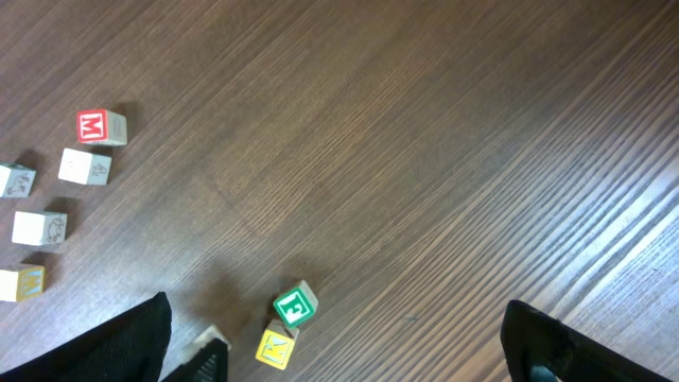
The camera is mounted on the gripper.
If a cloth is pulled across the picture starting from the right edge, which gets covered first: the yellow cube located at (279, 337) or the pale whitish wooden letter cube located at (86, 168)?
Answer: the yellow cube
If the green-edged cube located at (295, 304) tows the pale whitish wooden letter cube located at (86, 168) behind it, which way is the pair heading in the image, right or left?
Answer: right
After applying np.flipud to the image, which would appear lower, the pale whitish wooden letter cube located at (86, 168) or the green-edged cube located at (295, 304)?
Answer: the pale whitish wooden letter cube
